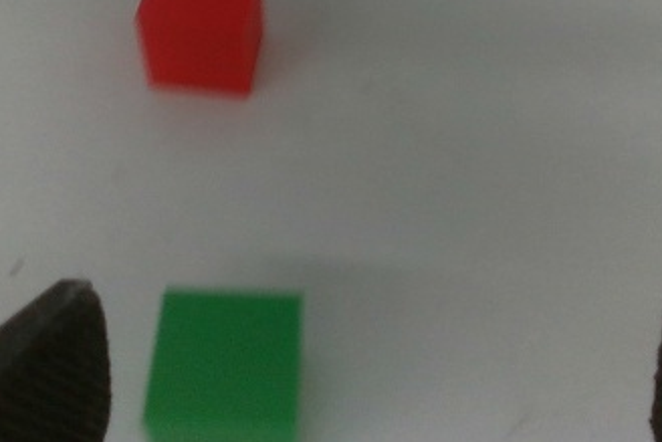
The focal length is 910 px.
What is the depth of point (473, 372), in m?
0.360
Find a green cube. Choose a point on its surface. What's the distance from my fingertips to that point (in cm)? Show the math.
Where the fingertips would meet: at (388, 340), depth ≈ 11.9 cm
Green cube: at (225, 372), depth ≈ 30.0 cm
Ahead = object depth - fingertip depth = 30.0 - 11.9 = 18.1 cm
Right of the fingertips ≈ -4.3 cm
Down from the fingertips ≈ 5.9 cm
Straight-line distance = √(ahead² + right² + down²) = √(18.1² + (-4.3)² + 5.9²) = 19.5 cm
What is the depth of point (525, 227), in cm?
40.4
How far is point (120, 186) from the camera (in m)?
0.401
